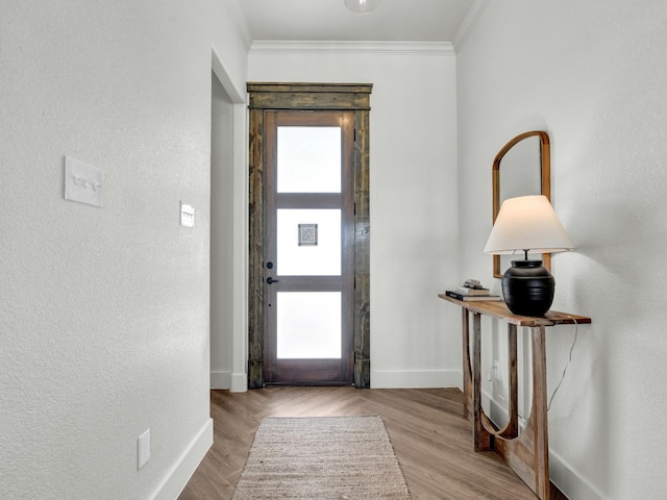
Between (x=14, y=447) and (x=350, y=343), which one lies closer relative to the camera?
(x=14, y=447)

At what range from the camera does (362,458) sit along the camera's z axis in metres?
2.04

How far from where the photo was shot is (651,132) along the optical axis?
1279 mm

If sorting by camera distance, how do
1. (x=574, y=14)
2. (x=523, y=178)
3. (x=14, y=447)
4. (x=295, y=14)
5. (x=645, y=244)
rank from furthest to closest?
(x=295, y=14) > (x=523, y=178) > (x=574, y=14) > (x=645, y=244) > (x=14, y=447)

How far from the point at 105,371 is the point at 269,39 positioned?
2970mm

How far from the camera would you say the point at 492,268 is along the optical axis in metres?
2.52

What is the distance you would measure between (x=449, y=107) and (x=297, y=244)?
5.89 ft

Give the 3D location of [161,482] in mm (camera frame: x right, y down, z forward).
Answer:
(-723, 976, 1578)

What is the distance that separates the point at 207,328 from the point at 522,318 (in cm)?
164

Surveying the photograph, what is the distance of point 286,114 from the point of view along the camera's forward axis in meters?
3.27

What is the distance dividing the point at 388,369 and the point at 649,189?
2378 mm

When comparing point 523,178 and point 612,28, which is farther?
point 523,178

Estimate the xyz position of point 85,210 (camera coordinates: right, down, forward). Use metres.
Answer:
(-0.72, -0.11, 1.10)

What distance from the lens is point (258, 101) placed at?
3238 millimetres

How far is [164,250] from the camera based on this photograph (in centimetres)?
161

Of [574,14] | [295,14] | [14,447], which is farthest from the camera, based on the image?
[295,14]

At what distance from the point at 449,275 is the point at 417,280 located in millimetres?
281

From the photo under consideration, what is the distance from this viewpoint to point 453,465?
78.6 inches

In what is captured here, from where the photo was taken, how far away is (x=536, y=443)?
1.63 m

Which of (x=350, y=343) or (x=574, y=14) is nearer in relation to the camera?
(x=574, y=14)

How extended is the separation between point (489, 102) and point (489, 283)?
4.14 ft

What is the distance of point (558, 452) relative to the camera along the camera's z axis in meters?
1.81

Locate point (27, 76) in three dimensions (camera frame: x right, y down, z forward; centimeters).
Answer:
(-72, -41, 88)
